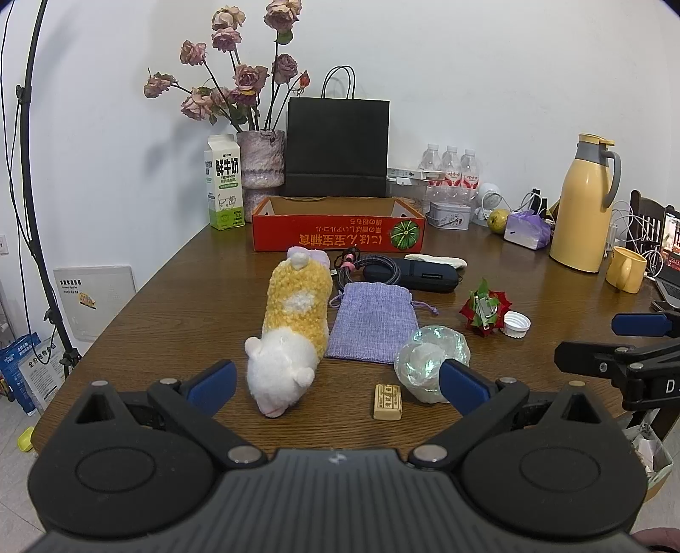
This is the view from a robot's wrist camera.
Determine whether pixel (143, 362) is located at a distance greater than 0.12 m from the camera.
Yep
Is pixel (137, 190) more in the foreground than pixel (571, 177)?
Nope
What distance is pixel (150, 454) from the camera at?
0.051 m
How far from the camera would you say pixel (479, 199) is?
0.872 m
depth of pixel (377, 370)
0.292 m
How far away from the viewer does pixel (126, 109) sit?
0.710 m
So how far is pixel (126, 109) from pixel (377, 370)?
1.022 m
What distance separates pixel (479, 199) from pixel (137, 190)?
1.062 m
